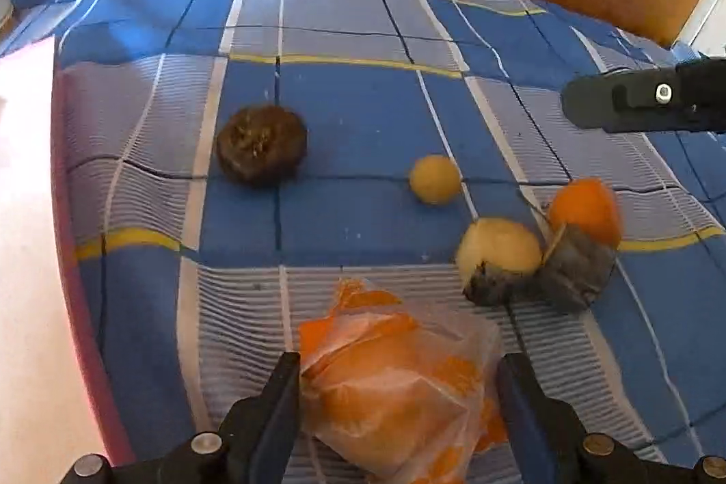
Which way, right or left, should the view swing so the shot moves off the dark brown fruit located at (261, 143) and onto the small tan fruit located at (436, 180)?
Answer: right
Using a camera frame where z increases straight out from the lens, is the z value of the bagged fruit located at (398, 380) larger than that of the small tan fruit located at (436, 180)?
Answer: no
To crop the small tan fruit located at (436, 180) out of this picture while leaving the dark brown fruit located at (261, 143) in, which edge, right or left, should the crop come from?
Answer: right
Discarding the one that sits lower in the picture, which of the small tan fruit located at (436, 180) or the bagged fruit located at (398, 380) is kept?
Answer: the small tan fruit
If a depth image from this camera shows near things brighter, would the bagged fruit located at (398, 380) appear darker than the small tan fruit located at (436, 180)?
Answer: no
